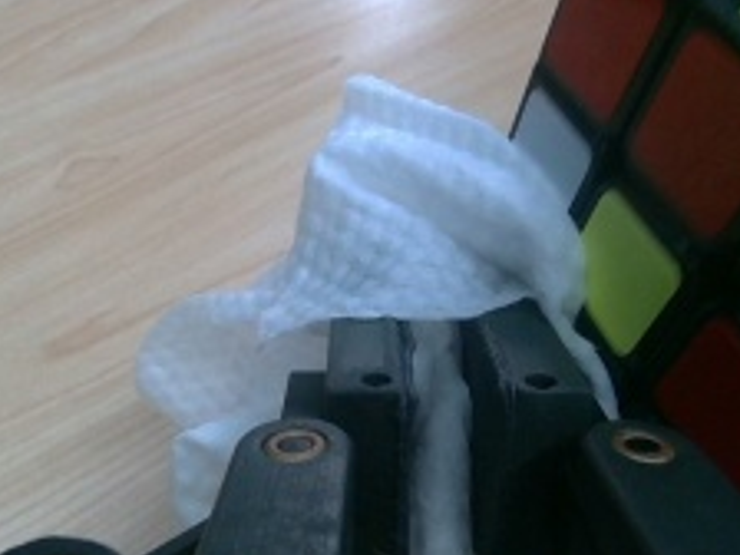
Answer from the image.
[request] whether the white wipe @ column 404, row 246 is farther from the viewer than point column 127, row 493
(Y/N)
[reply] N
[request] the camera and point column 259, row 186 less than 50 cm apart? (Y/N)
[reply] Y
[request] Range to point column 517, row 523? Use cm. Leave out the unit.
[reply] 7.0
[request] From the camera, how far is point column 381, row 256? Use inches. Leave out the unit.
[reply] 3.6
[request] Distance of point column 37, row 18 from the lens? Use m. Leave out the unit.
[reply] 0.278
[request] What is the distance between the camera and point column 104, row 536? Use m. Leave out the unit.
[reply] 0.151
